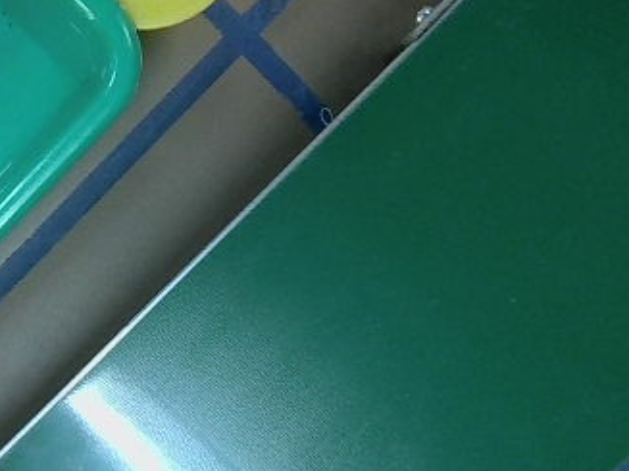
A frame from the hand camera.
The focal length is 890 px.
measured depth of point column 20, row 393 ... 0.370m.
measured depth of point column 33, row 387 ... 0.370m.
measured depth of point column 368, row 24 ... 0.350m.
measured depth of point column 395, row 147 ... 0.286m.
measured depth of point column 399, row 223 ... 0.290m.
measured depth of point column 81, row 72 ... 0.343m.
